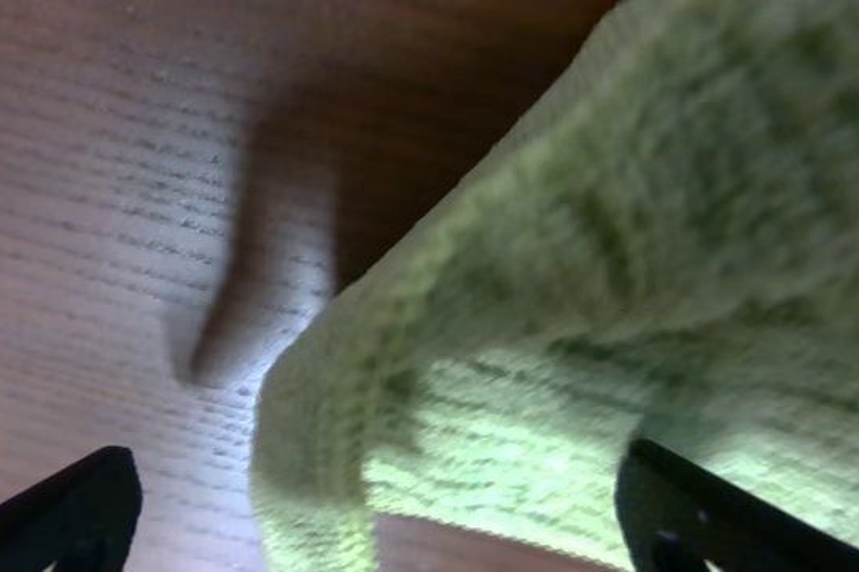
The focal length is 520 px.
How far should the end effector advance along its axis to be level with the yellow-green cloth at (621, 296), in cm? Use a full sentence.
The yellow-green cloth at (621, 296) lies ahead of the gripper tips, along the gripper axis, by 0.6 centimetres.

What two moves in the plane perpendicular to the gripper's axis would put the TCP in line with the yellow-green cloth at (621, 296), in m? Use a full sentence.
The sideways and vertical offset from the gripper's axis to the yellow-green cloth at (621, 296) is 0.043 metres right and 0.033 metres up.

